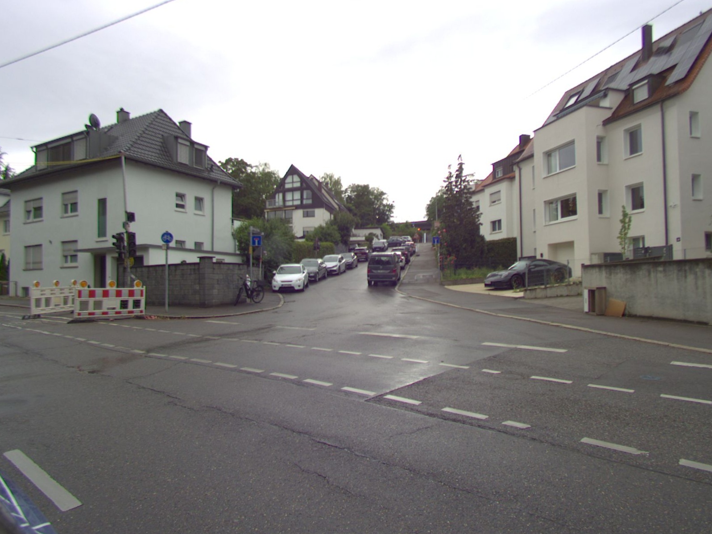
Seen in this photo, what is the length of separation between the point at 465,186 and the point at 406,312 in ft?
63.7

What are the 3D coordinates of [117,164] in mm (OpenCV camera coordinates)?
(-13185, -5513, 24673)

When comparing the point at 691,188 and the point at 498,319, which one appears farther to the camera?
the point at 691,188

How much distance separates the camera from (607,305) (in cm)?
1317

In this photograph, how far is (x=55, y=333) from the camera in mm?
11871

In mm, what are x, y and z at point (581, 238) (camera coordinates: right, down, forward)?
(12802, -1542, 25210)

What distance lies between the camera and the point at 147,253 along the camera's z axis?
21.9 metres

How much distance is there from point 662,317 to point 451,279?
1553 centimetres

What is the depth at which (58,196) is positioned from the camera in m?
27.5

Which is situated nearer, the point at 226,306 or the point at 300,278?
the point at 226,306

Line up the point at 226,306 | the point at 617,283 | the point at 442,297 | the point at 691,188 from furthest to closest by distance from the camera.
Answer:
the point at 691,188, the point at 442,297, the point at 226,306, the point at 617,283

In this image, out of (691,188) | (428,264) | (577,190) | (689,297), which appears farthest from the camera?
(428,264)

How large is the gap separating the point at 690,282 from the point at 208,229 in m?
26.0

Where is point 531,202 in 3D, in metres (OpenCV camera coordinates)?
(12.54, -4.49, 31.72)

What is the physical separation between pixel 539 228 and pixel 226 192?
69.2ft

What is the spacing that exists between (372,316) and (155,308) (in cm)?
1007

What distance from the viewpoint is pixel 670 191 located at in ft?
71.1

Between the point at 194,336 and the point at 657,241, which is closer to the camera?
the point at 194,336

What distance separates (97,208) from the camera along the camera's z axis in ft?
83.8

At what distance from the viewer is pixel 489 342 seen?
8.52 meters

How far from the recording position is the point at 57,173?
26.7 meters

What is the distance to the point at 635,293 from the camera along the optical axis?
12.2 metres

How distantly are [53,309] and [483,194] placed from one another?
4089cm
